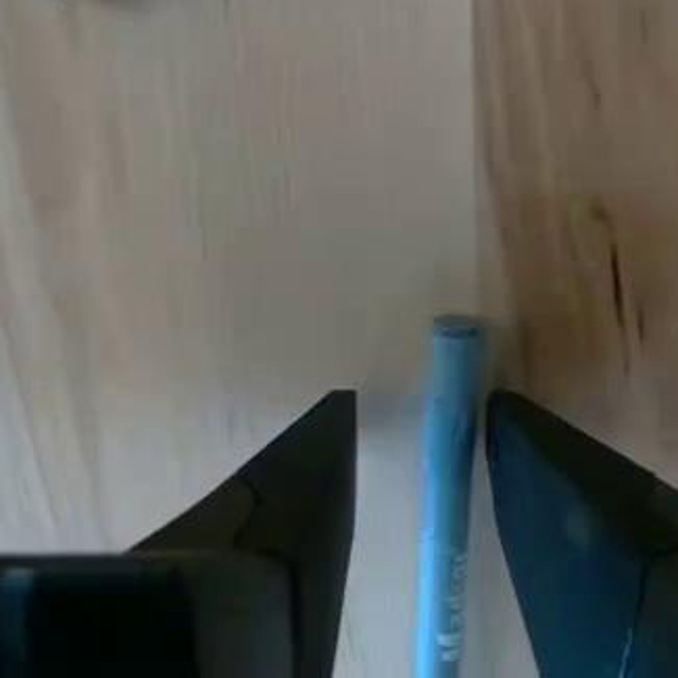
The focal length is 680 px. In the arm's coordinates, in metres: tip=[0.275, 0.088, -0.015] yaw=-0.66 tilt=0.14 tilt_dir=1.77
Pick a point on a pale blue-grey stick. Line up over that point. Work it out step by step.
Pale blue-grey stick: pixel (457, 332)
Going straight down, the gripper lands at: (434, 425)
Gap right in the image ≈ 0.004 m
Gap up in the image ≈ 0.017 m
Image right, in the arm's axes = (cos(yaw), sin(yaw)) = (cos(-0.66), sin(-0.66)) = (0.790, -0.613)
Image up, in the arm's axes = (-sin(yaw), cos(yaw)) = (0.613, 0.790)
Move = gap right × image right + gap up × image up = 0.004 × (0.790, -0.613) + 0.017 × (0.613, 0.790) = (0.014, 0.011) m
Target = tip + move = (0.275, 0.088) + (0.014, 0.011) = (0.289, 0.099) m
Distance to move = √(0.014² + 0.011²) = 0.018 m
Lined up before moving (within 0.02 m)? 0.018 < 0.02, so yes
